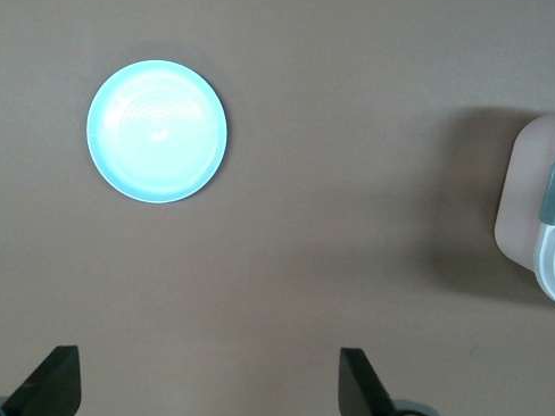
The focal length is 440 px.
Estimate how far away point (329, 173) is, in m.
0.595
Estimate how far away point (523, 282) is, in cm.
60.8
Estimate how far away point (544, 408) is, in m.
0.634
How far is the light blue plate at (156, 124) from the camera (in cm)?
56.9
